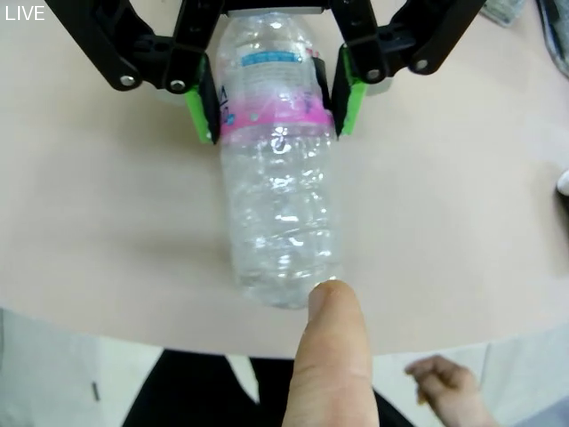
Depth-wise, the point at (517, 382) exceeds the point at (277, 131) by 1257 mm.
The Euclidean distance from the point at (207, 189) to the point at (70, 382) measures 1287 mm.
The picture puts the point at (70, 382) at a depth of 918 mm.
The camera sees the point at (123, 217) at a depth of 162 mm.
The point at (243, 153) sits 134 mm from the camera.
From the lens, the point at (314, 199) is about 133 mm away.
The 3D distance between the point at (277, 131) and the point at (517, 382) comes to 2170 mm.
